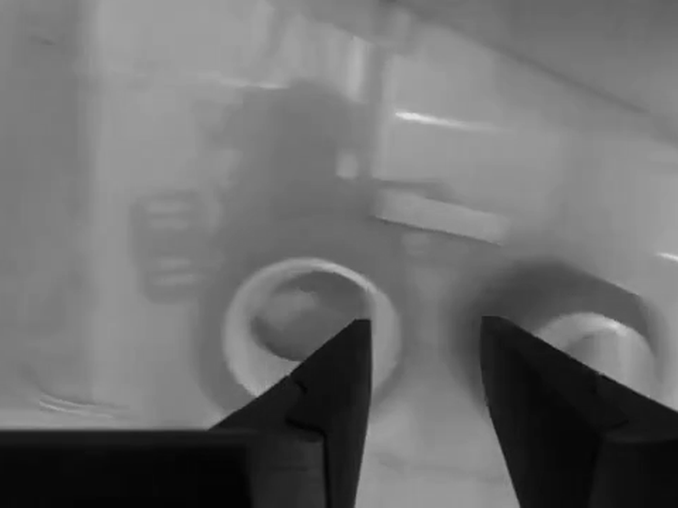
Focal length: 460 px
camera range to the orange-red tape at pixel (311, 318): 153 mm
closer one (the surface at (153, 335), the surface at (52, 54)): the surface at (52, 54)
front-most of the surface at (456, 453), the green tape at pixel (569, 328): the green tape at pixel (569, 328)
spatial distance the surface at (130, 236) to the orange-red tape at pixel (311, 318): 60 mm
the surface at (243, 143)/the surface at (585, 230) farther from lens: the surface at (585, 230)
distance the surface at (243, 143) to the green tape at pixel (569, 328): 117 mm
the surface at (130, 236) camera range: 141 mm
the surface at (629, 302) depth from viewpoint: 148 mm
